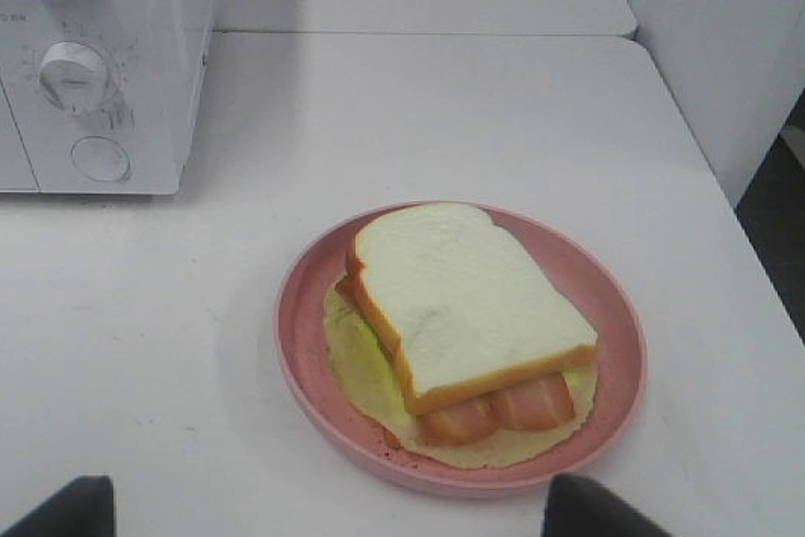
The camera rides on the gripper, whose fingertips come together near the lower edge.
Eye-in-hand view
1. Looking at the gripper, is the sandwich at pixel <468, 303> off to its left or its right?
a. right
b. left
a.
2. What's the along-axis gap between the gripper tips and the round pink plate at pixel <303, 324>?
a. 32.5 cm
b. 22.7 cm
a.
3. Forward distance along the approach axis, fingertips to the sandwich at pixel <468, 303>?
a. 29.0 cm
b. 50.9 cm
a.
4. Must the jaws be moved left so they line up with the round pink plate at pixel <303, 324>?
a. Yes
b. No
a.
